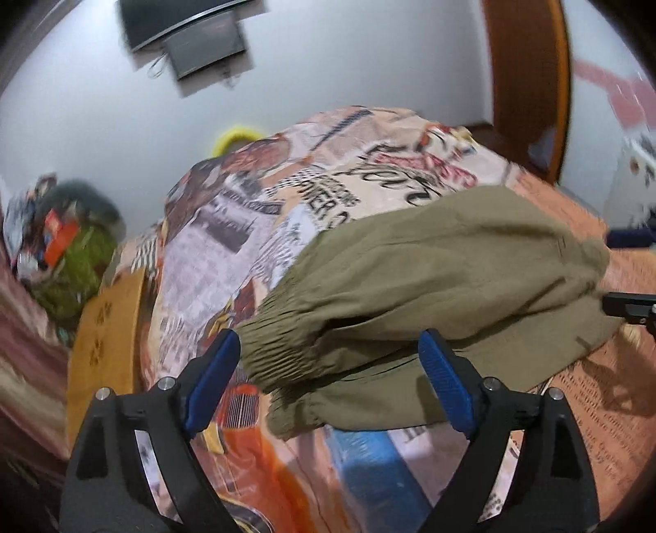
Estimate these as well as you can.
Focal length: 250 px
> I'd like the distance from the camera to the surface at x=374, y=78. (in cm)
About 126.9 cm
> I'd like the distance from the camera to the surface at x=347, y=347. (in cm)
About 16.9 cm
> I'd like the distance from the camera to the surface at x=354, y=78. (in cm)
About 123.8 cm
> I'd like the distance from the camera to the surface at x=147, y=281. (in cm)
About 55.8 cm
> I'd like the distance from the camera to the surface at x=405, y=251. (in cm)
About 18.7 cm
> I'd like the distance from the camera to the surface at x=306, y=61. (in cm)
About 107.4 cm
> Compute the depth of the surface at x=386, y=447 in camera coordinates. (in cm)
About 13.3 cm
